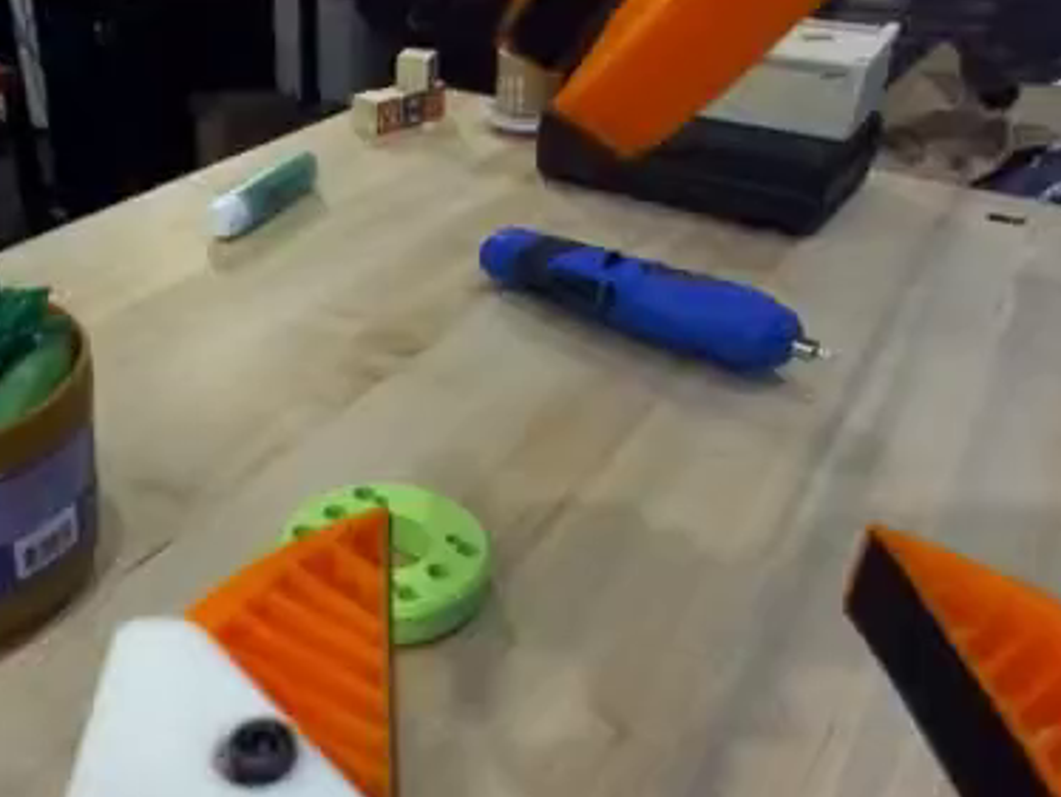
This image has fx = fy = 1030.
Estimate the distance that separates the teal marker at (248, 208) and the round green disc at (435, 534). Give it in metres. Round it.
0.40 m
Which is more close to camera, the blue screwdriver or the teal marker?
the blue screwdriver
Camera distance of the round green disc, in metres? Round it.
0.43 m
